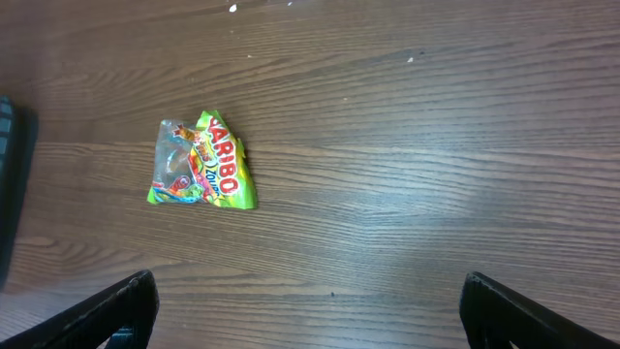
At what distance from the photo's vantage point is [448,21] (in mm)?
361

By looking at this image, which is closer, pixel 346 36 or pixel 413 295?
pixel 413 295

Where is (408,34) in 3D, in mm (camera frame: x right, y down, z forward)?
(121, -166, 373)

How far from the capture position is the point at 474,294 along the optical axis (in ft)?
0.286

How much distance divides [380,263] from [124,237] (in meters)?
0.372

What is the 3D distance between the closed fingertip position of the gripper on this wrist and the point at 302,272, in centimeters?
29.0

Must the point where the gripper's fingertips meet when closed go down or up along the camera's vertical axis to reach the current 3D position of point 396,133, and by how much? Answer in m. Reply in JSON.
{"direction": "up", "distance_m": 0.081}

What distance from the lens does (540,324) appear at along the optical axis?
63mm

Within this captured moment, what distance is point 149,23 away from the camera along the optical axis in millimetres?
512

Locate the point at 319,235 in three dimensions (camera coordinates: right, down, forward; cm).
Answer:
(1.4, 7.3, 37.3)

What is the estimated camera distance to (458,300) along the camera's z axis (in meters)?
0.318

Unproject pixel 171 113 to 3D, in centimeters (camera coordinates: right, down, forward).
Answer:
(-20.3, -8.9, 47.0)

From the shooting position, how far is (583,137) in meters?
0.304

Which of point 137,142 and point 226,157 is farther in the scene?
point 137,142

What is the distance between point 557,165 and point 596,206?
0.160ft

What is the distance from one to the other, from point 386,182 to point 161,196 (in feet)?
0.933

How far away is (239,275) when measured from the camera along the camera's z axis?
39.7 centimetres

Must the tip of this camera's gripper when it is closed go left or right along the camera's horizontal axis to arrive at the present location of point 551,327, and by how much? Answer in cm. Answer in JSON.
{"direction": "right", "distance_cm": 4.8}

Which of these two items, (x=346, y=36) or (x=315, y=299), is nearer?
(x=315, y=299)

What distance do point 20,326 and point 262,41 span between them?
23.43 inches

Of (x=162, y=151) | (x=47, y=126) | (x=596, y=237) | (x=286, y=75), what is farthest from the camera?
(x=47, y=126)

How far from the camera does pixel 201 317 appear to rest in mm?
406

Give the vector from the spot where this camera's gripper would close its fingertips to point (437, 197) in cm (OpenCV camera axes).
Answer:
(14.1, -0.9, 24.3)

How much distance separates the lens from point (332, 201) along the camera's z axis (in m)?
0.374

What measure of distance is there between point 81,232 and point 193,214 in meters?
0.213

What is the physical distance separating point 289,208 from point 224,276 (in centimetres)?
12.4

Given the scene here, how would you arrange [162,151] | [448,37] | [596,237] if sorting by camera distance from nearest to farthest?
[596,237] < [448,37] < [162,151]
